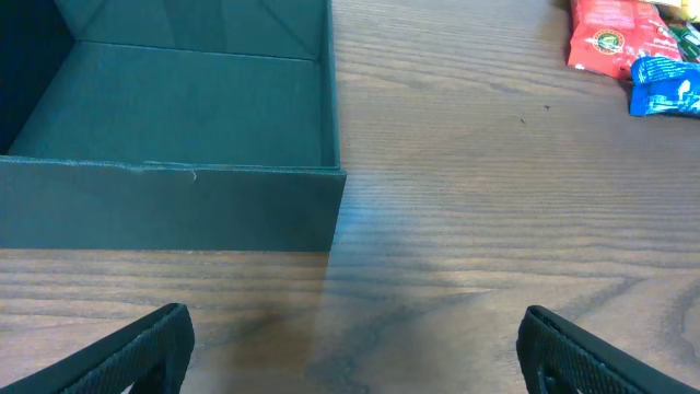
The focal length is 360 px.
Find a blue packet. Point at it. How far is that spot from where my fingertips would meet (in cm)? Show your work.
Where the fingertips would meet: pixel (348, 323), depth ≈ 9.5 cm
Blue packet: pixel (667, 78), depth ≈ 32.1 cm
Ahead = object depth − fingertip depth = 32.1 − 9.5 = 22.6 cm
Right of the fingertips ≈ 28.9 cm
Down from the fingertips ≈ -14.3 cm
Total distance = √(ahead² + right² + down²) = √(22.6² + 28.9² + (-14.3)²) = 39.4 cm
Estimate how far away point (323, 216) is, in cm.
17.6
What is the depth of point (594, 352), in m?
0.07
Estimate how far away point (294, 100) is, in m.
0.28
